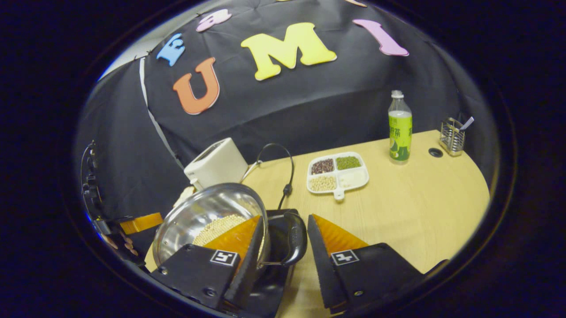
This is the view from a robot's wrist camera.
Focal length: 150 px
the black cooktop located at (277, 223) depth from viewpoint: 230 mm.
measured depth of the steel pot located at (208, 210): 251 mm.
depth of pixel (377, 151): 384 mm.
